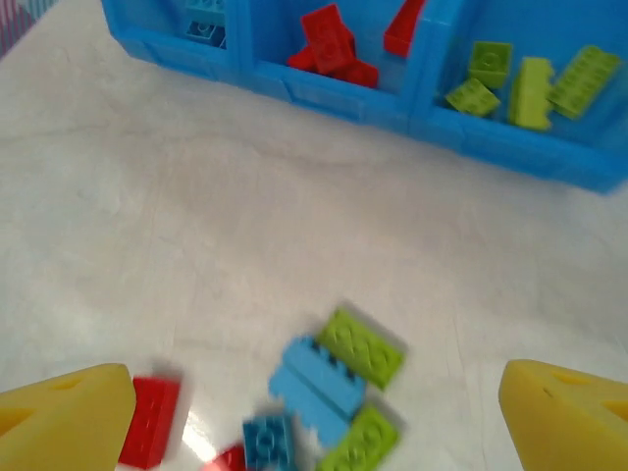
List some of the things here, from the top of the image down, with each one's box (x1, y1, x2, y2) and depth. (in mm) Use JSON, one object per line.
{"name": "blue plastic tray", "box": [102, 0, 628, 192], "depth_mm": 259}
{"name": "red toy brick", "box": [384, 0, 427, 58], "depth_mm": 354}
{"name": "red toy brick", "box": [301, 4, 355, 75], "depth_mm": 327}
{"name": "blue toy brick", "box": [185, 22, 227, 49], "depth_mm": 391}
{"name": "green toy brick", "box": [468, 41, 513, 88], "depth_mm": 331}
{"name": "green toy brick", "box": [549, 45, 621, 120], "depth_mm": 321}
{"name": "red toy brick", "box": [288, 45, 317, 73], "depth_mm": 347}
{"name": "green toy brick", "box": [508, 57, 554, 131], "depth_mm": 298}
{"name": "red toy brick", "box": [333, 60, 379, 88], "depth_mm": 346}
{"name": "green toy brick", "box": [445, 78, 500, 117], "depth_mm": 323}
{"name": "green toy brick", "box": [317, 308, 403, 390], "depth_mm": 301}
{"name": "blue toy brick", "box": [283, 337, 366, 418], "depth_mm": 277}
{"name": "blue toy brick", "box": [269, 366, 349, 447], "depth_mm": 270}
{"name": "red toy brick", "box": [119, 377, 181, 469], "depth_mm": 291}
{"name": "green toy brick", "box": [317, 405, 399, 471], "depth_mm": 276}
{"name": "blue toy brick", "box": [242, 415, 294, 470], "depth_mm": 278}

